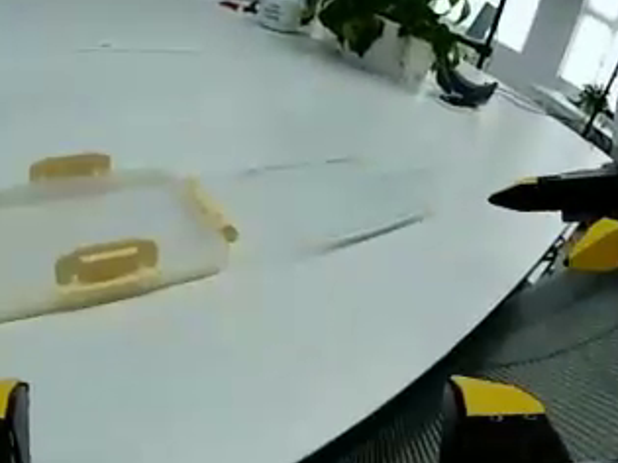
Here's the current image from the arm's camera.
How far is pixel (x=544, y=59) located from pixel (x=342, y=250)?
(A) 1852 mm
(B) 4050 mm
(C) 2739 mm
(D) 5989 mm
D

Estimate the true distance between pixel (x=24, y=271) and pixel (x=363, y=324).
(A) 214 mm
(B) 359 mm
A

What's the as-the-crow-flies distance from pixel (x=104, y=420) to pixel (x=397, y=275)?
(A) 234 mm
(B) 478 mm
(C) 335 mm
A

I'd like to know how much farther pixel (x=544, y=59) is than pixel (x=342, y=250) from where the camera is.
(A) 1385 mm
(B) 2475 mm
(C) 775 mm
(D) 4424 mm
D

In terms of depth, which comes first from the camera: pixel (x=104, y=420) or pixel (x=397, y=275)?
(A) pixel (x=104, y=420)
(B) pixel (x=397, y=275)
A

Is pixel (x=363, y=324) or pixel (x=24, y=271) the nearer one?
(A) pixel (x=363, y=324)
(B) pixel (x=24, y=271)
B

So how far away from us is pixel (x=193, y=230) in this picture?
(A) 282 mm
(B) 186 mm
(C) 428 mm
A

